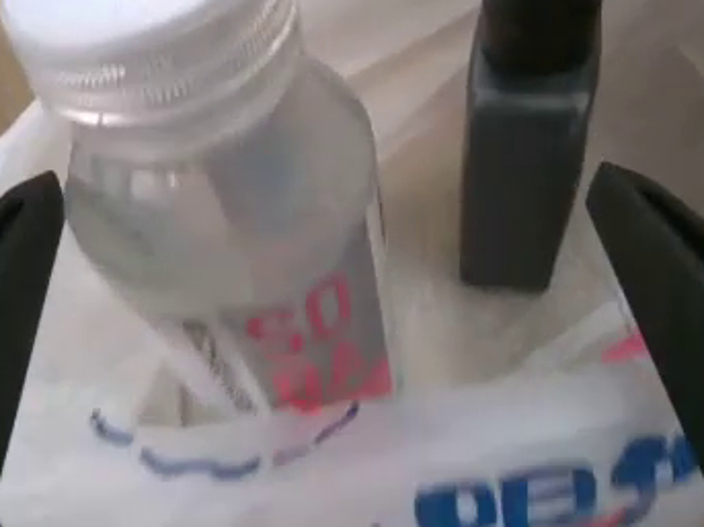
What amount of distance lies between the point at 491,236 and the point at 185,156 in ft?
0.54

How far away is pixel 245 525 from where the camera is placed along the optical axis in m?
0.12

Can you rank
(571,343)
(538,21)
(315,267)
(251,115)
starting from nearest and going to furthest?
(251,115) → (315,267) → (538,21) → (571,343)

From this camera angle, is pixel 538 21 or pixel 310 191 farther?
pixel 538 21

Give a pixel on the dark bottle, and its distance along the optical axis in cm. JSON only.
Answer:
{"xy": [532, 85], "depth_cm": 19.4}

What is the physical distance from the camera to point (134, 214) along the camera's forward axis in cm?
9.8

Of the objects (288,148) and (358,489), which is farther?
(358,489)

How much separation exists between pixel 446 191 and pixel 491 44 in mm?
89

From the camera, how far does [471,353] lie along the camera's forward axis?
0.25m

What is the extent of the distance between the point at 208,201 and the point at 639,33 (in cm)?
23.9

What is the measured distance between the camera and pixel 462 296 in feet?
0.88

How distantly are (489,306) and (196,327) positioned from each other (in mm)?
170

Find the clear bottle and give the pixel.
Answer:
(212, 167)

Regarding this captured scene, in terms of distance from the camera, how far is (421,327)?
26.1 centimetres

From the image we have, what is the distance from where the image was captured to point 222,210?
0.10 m

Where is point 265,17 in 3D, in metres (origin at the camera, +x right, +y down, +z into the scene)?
(-0.011, -0.031, 0.082)

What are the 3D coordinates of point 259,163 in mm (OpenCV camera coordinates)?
(-13, -14, 93)

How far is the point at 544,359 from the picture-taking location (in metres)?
0.25

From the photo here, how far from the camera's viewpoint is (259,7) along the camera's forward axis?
0.265 ft
